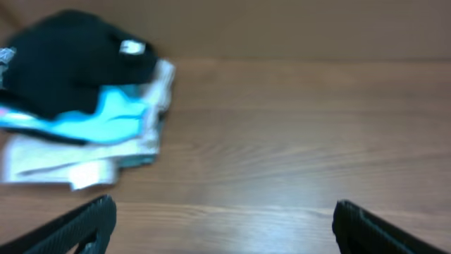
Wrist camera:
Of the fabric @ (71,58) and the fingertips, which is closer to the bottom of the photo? the fingertips
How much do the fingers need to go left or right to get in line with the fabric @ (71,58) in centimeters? left by 22.6 centimeters
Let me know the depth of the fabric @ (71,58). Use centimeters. around 33.1 centimeters
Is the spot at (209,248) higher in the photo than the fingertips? no
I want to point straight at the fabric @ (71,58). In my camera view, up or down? up
